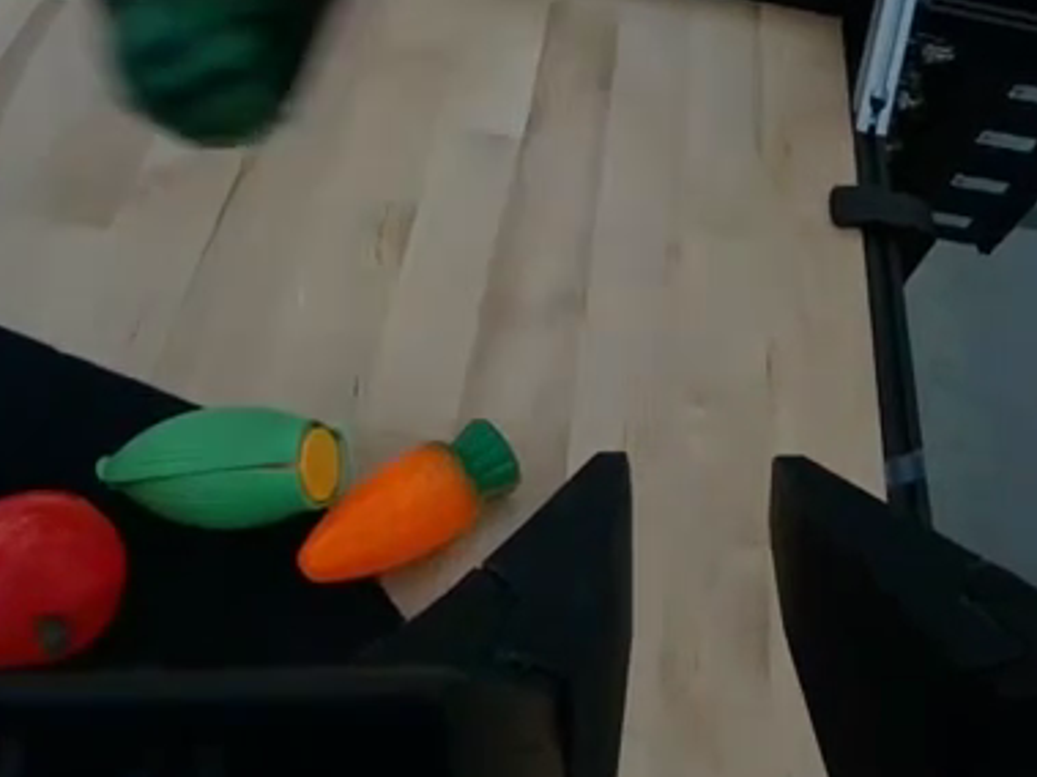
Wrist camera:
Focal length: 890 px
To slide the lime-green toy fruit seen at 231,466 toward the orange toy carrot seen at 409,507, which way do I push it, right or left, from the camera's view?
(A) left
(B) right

B

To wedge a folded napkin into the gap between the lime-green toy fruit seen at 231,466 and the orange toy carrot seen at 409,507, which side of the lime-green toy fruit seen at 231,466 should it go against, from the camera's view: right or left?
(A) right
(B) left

A

